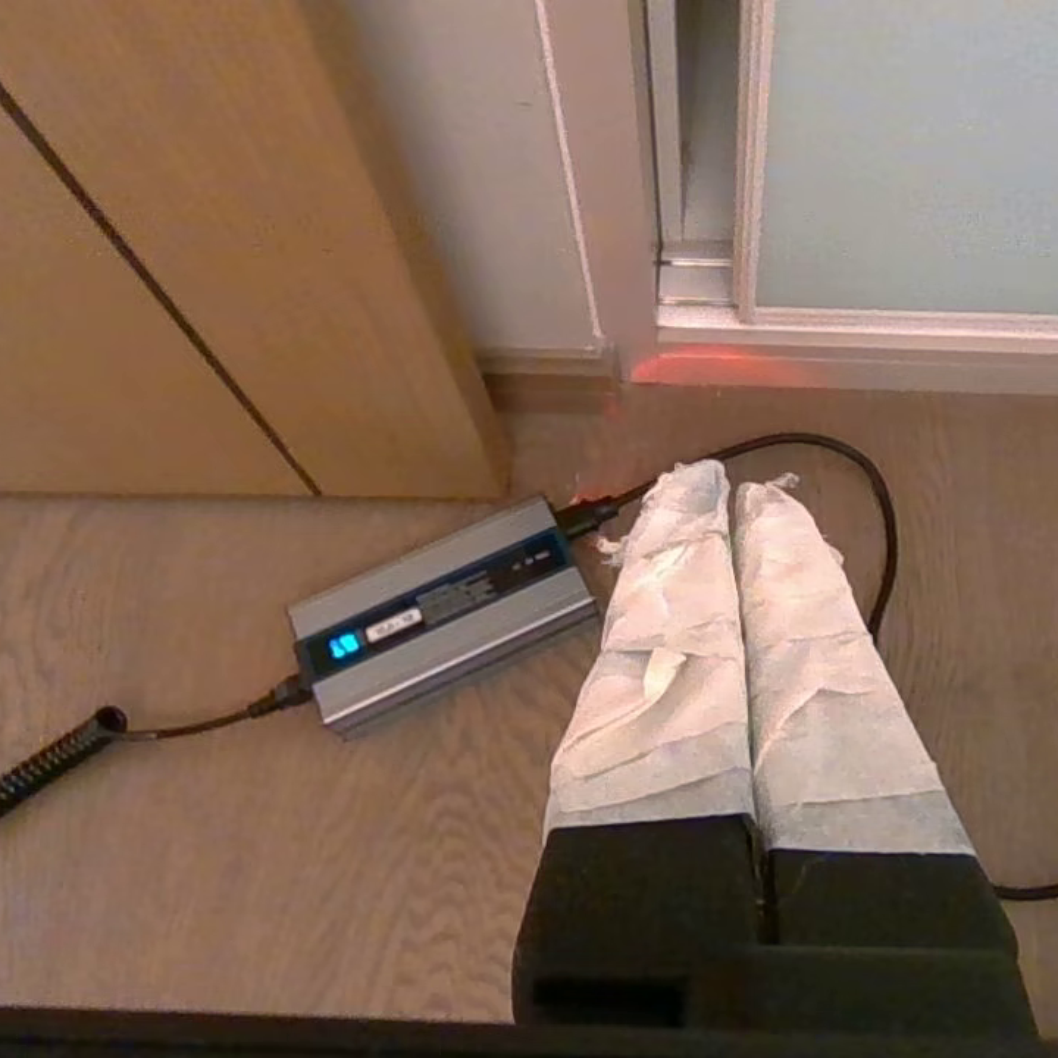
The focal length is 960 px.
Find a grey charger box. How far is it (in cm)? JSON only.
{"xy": [422, 622], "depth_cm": 74.3}
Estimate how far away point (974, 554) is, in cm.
78.6
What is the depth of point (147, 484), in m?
0.823
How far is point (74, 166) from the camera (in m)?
0.490
